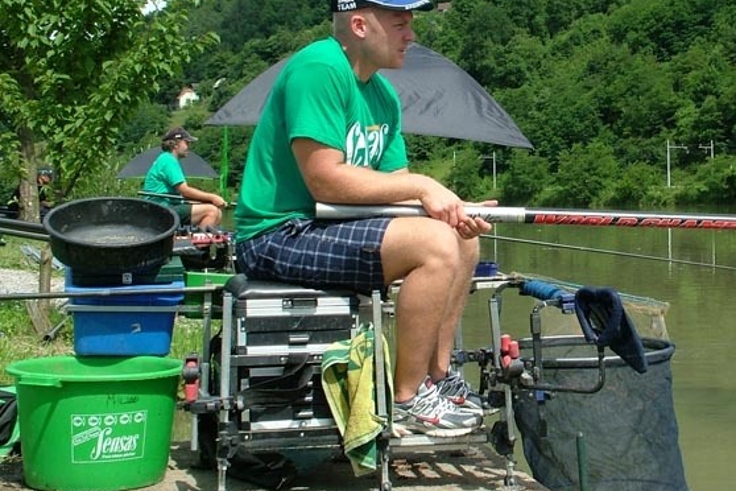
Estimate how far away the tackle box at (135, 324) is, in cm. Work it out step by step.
Opposite edges: (73, 325), (174, 325)
Actual size ≈ 31.9 cm
Apparent size = 174 − 73 = 101 px
Focal length ≈ 1240 px
Depth = focal length × actual size ÷ apparent size = 1240 × 31.9 ÷ 101 = 391.6 cm
